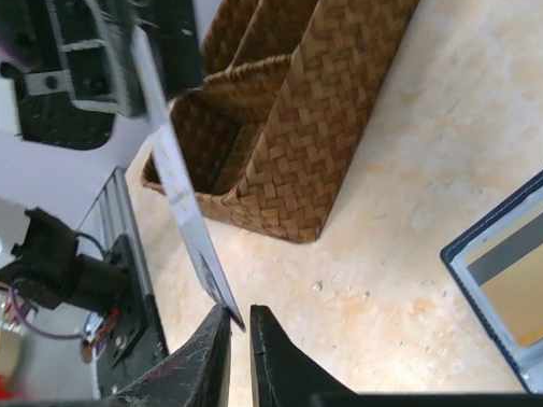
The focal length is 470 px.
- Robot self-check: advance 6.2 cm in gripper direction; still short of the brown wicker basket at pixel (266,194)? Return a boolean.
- true
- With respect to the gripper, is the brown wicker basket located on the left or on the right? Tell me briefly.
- Right, as far as I can tell.
